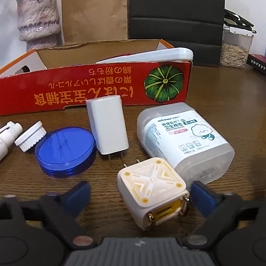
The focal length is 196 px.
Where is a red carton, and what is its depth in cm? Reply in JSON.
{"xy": [89, 83], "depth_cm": 26.5}
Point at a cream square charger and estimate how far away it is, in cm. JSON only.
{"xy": [153, 193], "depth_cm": 12.9}
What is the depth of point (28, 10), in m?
0.39
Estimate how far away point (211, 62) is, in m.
0.50
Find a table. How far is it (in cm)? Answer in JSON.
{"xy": [233, 117], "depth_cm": 28.1}
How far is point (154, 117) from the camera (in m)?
0.19
